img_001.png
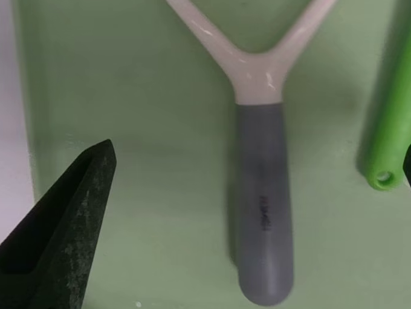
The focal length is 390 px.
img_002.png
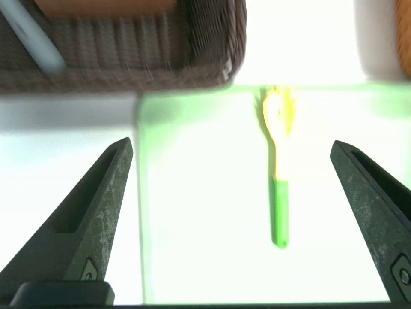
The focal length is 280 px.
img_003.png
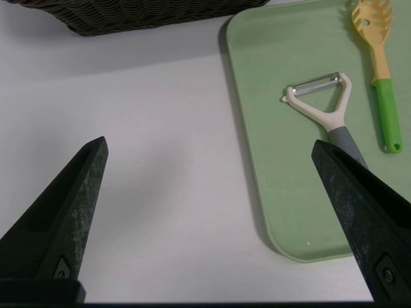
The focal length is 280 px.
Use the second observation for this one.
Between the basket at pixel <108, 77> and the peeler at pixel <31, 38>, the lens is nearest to the basket.
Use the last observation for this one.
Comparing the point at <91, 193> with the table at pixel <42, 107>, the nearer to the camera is the point at <91, 193>.
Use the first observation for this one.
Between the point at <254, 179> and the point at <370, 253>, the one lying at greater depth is the point at <370, 253>.
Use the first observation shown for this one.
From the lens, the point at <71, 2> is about 6 inches away.
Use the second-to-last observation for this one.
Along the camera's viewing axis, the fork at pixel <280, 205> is 12 inches out.
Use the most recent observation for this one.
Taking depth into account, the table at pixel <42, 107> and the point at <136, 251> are 7 inches apart.
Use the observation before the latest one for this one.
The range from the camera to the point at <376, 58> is 13 inches.
